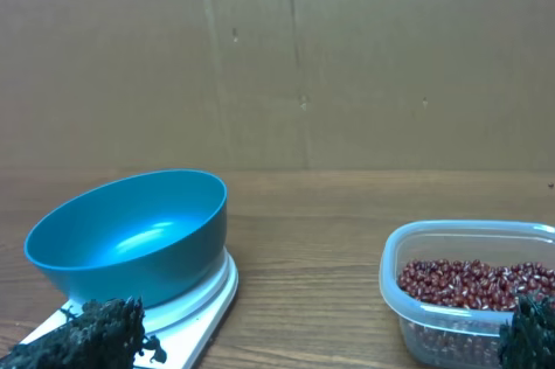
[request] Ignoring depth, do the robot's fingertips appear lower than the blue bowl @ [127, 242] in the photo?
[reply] yes
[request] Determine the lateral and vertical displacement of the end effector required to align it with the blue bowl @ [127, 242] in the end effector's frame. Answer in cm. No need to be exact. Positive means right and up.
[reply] [-21, -15]
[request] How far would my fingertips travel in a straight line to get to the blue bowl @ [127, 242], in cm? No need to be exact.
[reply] 37
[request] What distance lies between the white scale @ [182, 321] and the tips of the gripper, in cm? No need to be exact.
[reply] 27
